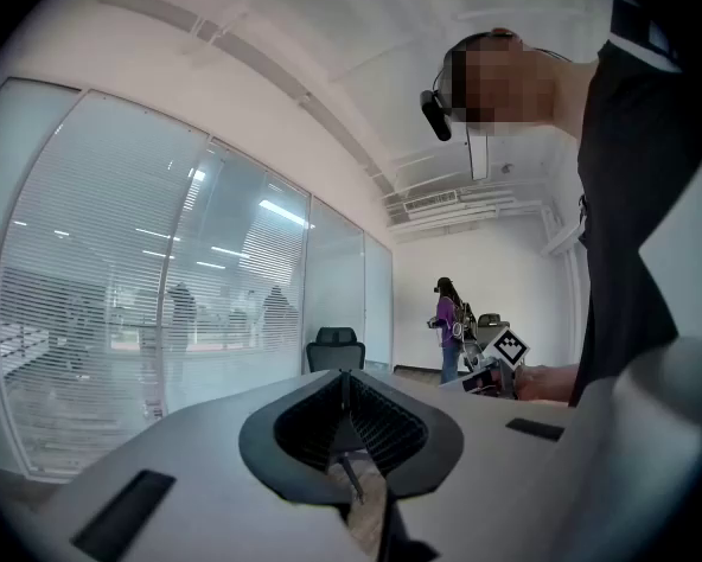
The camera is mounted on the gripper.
The range from the camera to the spot at (289, 149) is 1.4 meters.
The spot at (372, 319) appears at a camera distance of 2.5 meters.
Seen from the camera, the spot at (236, 374) lies at a depth of 0.9 meters.
